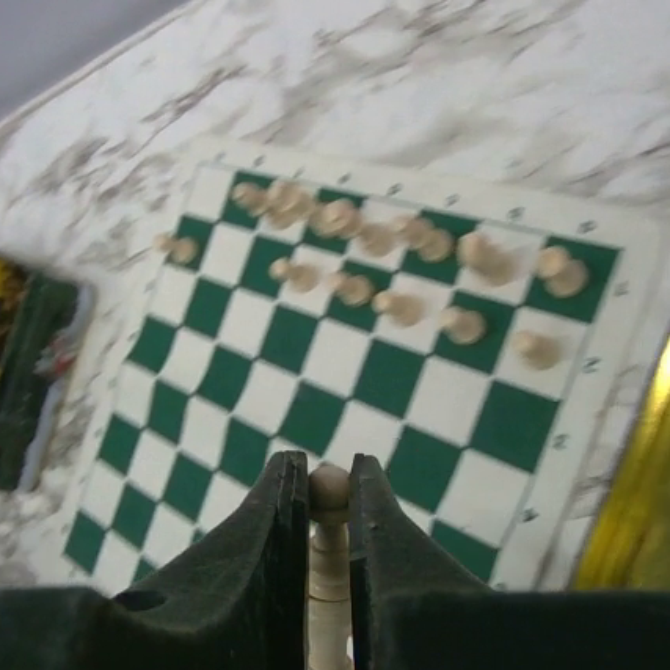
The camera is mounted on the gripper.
Would the white square located at x=484, y=493 go between two walls 2 cm apart? -> no
In terms of distance to the camera, which is greater: the white square located at x=484, y=493 or the board located at x=258, y=369? -> the board
Depth of the beige pawn located at x=562, y=270 from the viewer? -> 29.6 cm
